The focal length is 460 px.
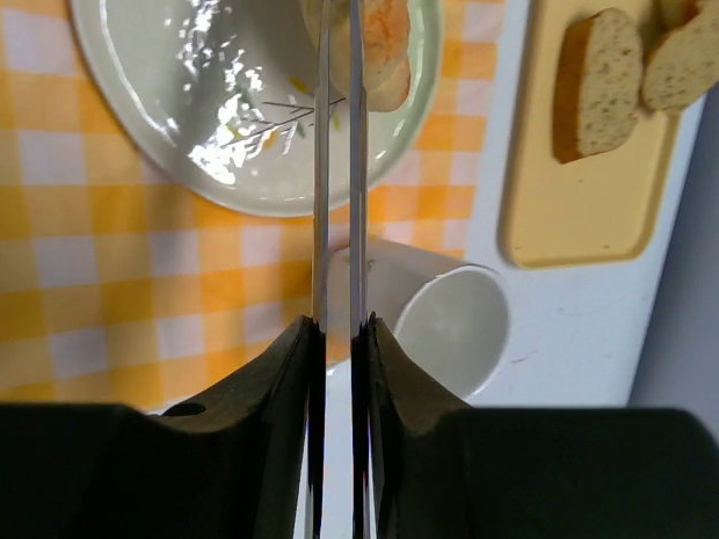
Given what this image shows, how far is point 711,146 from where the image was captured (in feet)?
1.692

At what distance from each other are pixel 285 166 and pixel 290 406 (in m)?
0.210

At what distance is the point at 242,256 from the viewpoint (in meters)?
0.277

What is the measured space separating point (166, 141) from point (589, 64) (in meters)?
0.324

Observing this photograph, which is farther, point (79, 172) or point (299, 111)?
point (299, 111)

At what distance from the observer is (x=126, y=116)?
0.225 metres

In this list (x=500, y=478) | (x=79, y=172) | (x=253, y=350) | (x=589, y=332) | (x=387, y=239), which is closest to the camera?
(x=500, y=478)

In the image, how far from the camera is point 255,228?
0.277 metres

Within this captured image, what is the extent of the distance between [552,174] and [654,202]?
0.539 ft

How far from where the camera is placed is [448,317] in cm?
27.3

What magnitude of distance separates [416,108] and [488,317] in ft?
0.488

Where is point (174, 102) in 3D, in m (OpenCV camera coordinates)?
(-0.096, -0.087, 0.236)

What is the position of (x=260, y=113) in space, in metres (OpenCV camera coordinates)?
(-0.057, -0.090, 0.261)

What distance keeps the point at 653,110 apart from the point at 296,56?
1.249ft

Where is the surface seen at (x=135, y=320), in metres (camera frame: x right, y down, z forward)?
(-0.126, 0.029, 0.254)

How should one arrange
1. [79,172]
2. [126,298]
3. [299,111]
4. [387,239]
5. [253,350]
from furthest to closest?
[387,239] → [253,350] → [299,111] → [126,298] → [79,172]

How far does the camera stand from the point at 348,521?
383 mm

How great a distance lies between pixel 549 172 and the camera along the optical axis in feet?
1.313

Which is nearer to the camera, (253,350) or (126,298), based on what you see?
(126,298)

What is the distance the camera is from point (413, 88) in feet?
0.998

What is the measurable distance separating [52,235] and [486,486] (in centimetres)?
25.5

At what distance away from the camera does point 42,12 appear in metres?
0.203

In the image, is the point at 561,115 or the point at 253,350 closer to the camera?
the point at 253,350
